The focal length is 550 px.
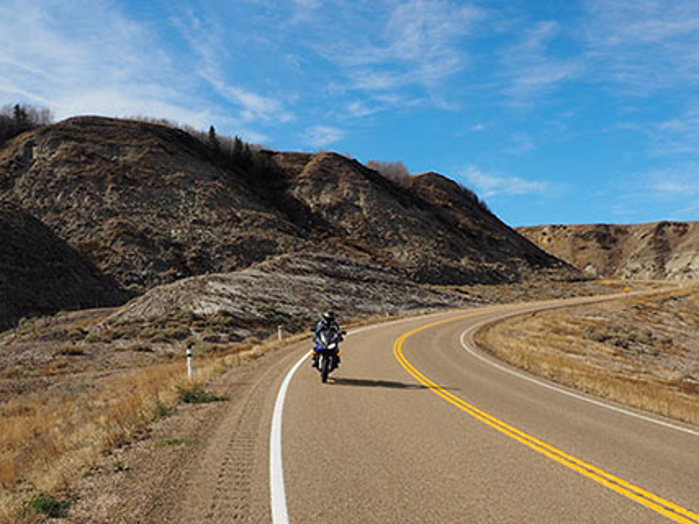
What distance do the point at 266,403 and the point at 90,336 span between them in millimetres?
22022

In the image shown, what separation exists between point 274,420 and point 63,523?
180 inches

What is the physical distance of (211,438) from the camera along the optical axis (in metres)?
8.35

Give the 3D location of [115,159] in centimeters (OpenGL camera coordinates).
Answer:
(-2902, 1275, -7141)

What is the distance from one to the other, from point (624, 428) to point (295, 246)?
56526 mm

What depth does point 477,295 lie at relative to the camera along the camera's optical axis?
64126 mm

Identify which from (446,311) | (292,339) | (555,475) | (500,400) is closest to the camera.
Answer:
(555,475)

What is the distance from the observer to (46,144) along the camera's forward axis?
70.6 m

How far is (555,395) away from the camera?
504 inches

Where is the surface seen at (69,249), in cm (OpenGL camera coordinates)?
(-2440, 107, -5051)

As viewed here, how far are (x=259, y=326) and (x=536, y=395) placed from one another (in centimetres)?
2411

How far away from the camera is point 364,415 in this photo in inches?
392

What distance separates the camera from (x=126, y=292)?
5063 centimetres

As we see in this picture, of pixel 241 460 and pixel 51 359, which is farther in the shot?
pixel 51 359

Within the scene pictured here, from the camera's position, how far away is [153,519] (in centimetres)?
516

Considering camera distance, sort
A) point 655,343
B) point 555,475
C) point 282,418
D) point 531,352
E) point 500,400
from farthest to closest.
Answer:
1. point 655,343
2. point 531,352
3. point 500,400
4. point 282,418
5. point 555,475

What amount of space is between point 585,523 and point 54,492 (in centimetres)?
538

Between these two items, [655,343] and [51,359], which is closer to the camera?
[51,359]

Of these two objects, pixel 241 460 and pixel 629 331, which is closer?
pixel 241 460

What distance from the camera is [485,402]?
38.2 ft

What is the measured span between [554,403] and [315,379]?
617 cm

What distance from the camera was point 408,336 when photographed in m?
29.0

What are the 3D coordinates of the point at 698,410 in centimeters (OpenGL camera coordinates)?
(752, -320, -1137)
